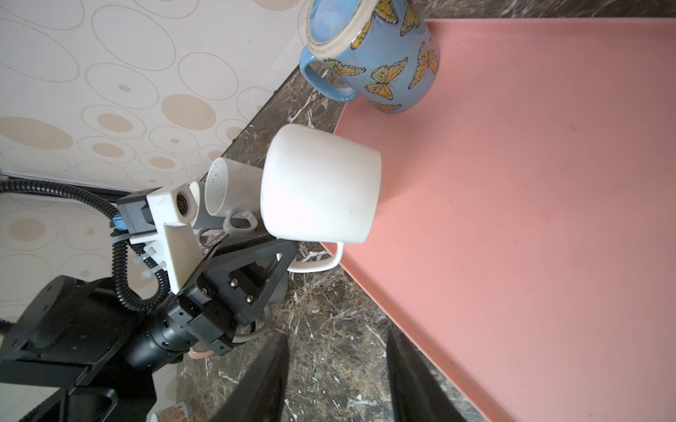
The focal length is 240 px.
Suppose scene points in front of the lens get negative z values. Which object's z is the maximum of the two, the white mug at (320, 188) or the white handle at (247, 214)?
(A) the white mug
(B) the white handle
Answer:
(A) the white mug
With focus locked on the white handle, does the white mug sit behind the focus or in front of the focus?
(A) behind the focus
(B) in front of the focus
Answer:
(B) in front of the focus
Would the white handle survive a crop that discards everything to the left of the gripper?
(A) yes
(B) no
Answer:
(B) no
